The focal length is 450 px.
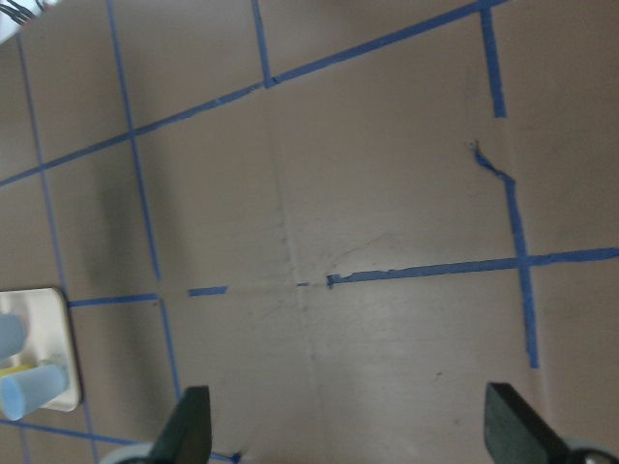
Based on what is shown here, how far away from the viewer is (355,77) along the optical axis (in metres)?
0.471

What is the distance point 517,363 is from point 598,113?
0.775 feet

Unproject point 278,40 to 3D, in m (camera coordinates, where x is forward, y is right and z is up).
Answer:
(0.511, -0.042, 0.217)

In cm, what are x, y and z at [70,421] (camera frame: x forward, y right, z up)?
(81.5, -44.9, -35.3)

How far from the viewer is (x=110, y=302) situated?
716 millimetres

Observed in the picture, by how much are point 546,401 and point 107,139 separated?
65.9cm

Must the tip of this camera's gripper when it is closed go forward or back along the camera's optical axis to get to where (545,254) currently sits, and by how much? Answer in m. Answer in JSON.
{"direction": "forward", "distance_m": 0.244}

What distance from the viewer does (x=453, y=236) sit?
443mm

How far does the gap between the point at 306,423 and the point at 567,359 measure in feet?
1.017

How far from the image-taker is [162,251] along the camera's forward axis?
644mm

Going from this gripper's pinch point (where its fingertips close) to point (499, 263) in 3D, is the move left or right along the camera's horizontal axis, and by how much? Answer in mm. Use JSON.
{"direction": "right", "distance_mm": 164}

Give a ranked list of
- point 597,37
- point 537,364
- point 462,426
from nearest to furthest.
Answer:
point 597,37, point 537,364, point 462,426

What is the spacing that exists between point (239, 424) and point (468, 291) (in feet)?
1.211

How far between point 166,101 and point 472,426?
1.779ft

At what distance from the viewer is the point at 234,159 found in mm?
561

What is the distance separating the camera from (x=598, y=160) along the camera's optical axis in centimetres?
37.6

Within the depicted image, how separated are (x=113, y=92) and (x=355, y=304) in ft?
1.538

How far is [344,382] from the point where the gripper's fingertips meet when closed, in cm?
38.3

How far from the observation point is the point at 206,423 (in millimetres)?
139

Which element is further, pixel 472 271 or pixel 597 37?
pixel 472 271

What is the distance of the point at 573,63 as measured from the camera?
376 mm

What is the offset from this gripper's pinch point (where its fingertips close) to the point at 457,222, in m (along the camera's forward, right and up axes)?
(0.279, 0.129, 0.066)

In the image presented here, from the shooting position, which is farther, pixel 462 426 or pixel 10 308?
pixel 10 308

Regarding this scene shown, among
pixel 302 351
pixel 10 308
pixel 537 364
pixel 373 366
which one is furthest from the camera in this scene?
pixel 10 308

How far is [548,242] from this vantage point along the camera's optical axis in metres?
0.402

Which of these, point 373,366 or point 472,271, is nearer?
point 472,271

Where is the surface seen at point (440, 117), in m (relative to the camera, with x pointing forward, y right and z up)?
(0.434, 0.122, 0.109)
